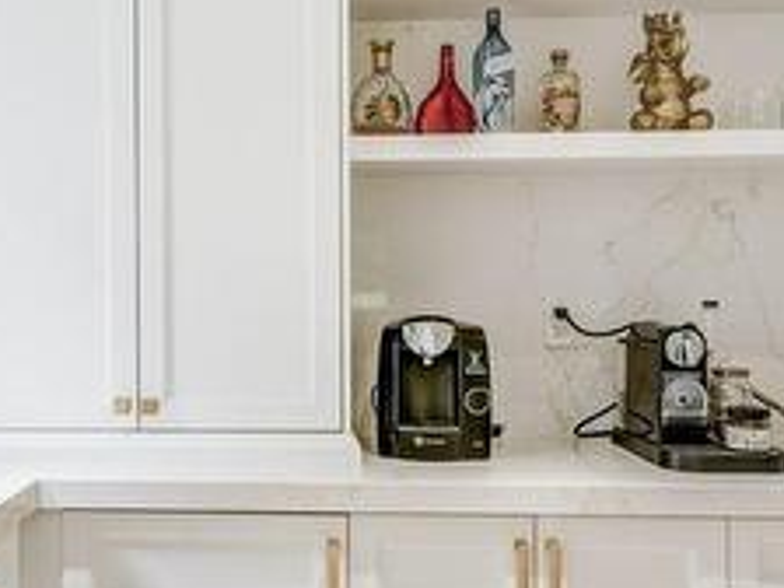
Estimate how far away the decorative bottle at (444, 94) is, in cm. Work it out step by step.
Edges: (445, 43), (445, 134)
Actual size ≈ 17.8 cm
Size in pixels = 134 - 43 = 91 px
Focal length ≈ 990 px
Depth = focal length * actual size / size in pixels = 990 * 17.8 / 91 = 193.6 cm
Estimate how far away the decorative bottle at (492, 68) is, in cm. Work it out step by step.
Edges: (493, 7), (492, 131)
Actual size ≈ 24.6 cm
Size in pixels = sqrt((493 - 492)^2 + (131 - 7)^2) = 124 px
Depth = focal length * actual size / size in pixels = 990 * 24.6 / 124 = 196.4 cm
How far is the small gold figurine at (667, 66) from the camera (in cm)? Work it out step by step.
Edges: (670, 11), (670, 130)
Actual size ≈ 24.1 cm
Size in pixels = 130 - 11 = 119 px
Depth = focal length * actual size / size in pixels = 990 * 24.1 / 119 = 200.5 cm
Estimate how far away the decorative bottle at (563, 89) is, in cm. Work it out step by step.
Edges: (560, 48), (560, 131)
Actual size ≈ 16.9 cm
Size in pixels = 131 - 48 = 83 px
Depth = focal length * actual size / size in pixels = 990 * 16.9 / 83 = 201.6 cm
